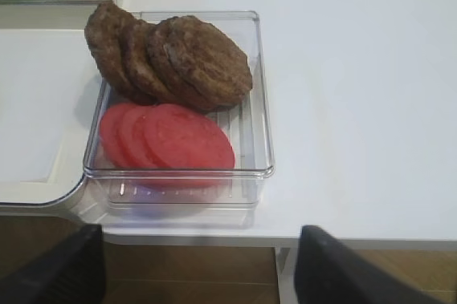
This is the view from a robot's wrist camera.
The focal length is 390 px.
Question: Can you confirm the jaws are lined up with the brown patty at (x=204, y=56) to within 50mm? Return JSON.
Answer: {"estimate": true}

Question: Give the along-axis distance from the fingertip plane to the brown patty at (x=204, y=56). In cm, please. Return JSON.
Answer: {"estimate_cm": 25.4}

